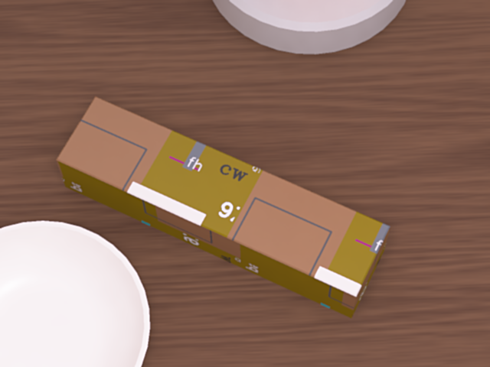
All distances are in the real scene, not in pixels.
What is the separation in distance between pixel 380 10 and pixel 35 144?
22.9 cm

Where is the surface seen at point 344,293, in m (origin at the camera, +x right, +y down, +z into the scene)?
(0.055, 0.061, 0.685)

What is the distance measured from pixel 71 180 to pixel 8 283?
71 millimetres

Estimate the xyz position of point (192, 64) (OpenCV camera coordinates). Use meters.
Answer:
(-0.033, -0.076, 0.789)

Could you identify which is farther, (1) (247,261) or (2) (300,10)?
(2) (300,10)

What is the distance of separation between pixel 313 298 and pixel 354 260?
0.042 metres

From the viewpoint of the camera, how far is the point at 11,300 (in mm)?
719

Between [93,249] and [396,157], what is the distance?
194 mm

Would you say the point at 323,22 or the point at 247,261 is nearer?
the point at 247,261

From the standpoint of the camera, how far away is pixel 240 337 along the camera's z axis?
0.713 metres

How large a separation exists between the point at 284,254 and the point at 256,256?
19mm

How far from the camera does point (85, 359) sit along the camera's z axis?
0.704 m

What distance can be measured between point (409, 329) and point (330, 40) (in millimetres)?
189

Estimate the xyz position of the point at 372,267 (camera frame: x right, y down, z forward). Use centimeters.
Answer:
(7.3, 4.8, 70.4)

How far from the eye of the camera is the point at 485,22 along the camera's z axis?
80.0 cm

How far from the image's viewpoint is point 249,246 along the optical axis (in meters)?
0.694

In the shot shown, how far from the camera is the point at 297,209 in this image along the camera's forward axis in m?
0.703

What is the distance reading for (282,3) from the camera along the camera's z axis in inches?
30.17

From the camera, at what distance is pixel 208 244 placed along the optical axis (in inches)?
28.38

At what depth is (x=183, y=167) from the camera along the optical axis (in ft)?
2.345
